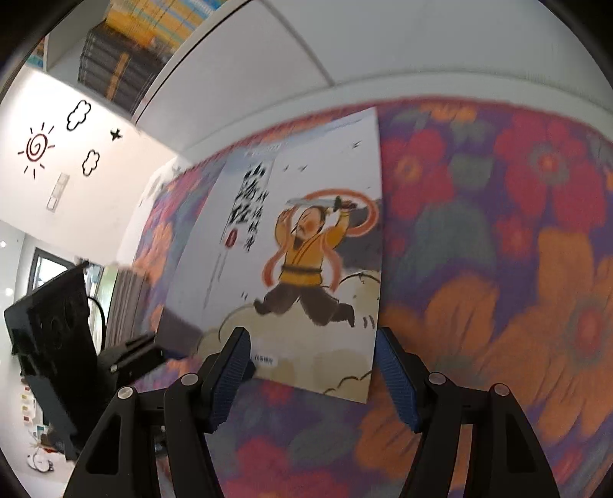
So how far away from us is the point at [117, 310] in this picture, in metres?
approx. 0.280 m
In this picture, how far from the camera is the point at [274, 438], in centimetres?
approx. 12.7 cm
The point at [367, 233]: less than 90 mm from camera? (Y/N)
N
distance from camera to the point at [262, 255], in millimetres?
approx. 183 mm
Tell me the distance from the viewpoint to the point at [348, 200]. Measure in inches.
approx. 6.1 in
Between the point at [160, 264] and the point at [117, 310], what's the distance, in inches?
approx. 4.4 in
